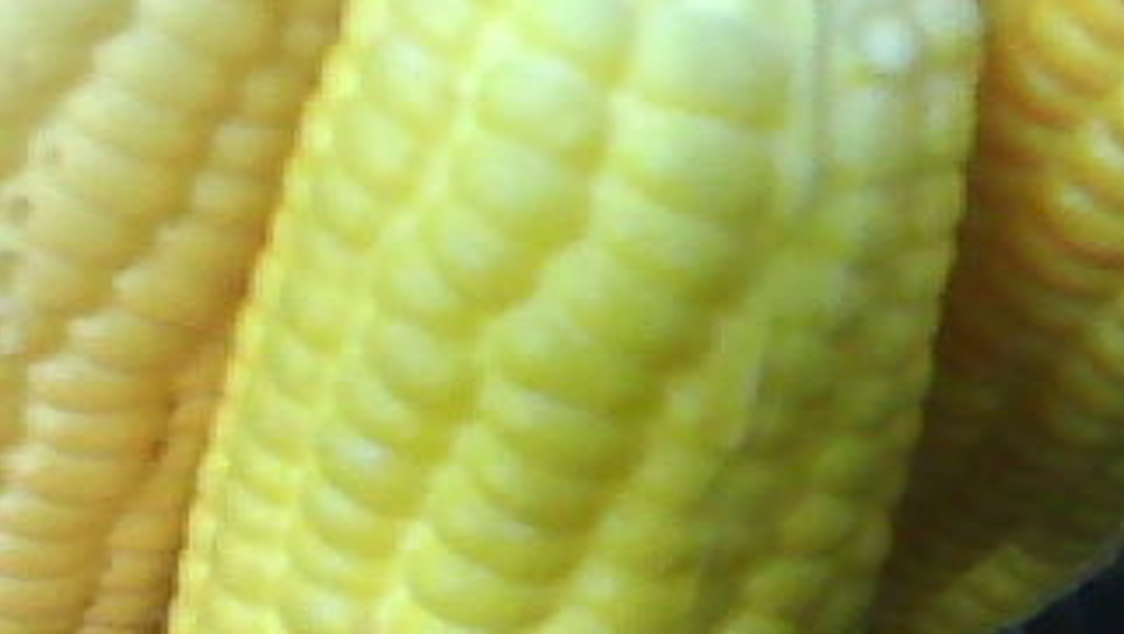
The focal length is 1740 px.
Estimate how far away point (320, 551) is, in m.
0.106
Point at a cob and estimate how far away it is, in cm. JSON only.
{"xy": [579, 373], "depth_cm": 9.6}
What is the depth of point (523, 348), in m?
0.097
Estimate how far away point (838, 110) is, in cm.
9.3
